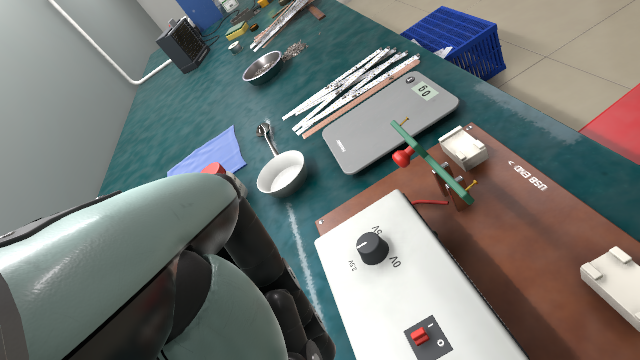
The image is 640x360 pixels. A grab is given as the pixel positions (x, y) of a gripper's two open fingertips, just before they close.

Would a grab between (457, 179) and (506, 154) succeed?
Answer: No

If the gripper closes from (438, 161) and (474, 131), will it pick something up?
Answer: Yes

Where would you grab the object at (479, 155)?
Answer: [[445, 163], [482, 139]]

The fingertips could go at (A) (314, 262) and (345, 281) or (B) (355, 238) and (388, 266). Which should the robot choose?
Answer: B

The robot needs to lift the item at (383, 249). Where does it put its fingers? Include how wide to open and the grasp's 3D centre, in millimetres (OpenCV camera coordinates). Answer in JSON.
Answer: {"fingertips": [[354, 265], [393, 235]], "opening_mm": 51, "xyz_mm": [56, 73, 382]}

